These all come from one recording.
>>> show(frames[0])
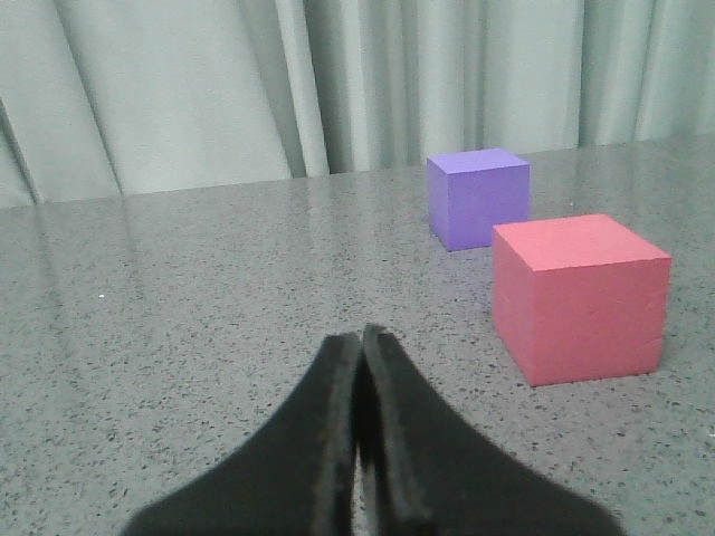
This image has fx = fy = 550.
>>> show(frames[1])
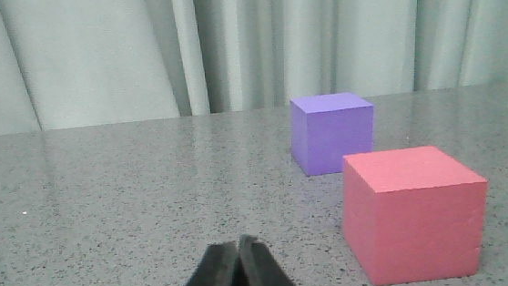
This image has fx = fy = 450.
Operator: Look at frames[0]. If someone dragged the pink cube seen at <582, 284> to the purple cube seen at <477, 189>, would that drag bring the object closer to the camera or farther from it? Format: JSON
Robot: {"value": "farther"}
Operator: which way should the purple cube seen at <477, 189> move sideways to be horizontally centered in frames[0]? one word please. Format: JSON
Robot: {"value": "left"}
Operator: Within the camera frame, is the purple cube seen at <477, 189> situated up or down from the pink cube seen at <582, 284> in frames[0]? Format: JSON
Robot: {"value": "up"}
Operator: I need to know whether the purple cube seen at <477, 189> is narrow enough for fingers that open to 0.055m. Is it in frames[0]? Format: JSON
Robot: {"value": false}
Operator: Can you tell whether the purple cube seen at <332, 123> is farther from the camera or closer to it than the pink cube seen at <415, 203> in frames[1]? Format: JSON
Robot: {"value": "farther"}
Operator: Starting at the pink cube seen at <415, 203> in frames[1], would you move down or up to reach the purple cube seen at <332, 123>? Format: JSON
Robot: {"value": "up"}
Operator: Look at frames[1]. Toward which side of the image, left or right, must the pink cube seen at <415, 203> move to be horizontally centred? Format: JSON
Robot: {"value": "left"}
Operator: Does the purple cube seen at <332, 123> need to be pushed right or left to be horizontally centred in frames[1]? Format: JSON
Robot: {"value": "left"}
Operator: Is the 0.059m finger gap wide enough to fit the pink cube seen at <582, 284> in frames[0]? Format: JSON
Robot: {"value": false}
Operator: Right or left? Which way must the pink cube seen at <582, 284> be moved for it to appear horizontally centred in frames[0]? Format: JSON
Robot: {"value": "left"}
